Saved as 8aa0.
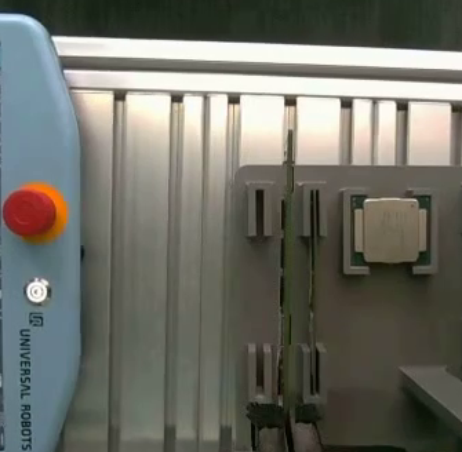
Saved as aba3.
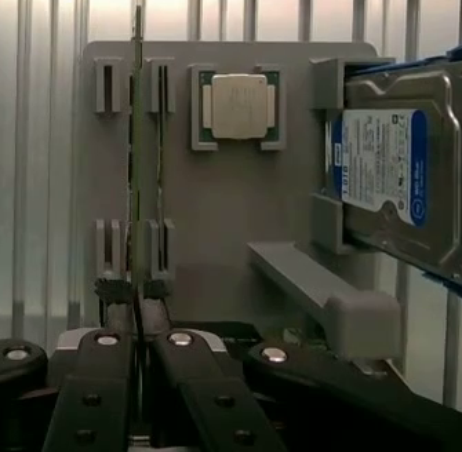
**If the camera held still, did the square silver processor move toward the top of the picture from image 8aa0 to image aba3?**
yes

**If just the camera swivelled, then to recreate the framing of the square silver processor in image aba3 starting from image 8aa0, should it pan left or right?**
right

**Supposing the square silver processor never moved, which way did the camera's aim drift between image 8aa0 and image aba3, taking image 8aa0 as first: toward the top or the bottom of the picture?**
the bottom

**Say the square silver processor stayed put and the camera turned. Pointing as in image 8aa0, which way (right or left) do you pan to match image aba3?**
right

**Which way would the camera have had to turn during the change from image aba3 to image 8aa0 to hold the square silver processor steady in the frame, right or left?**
right

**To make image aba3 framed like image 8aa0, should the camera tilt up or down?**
up

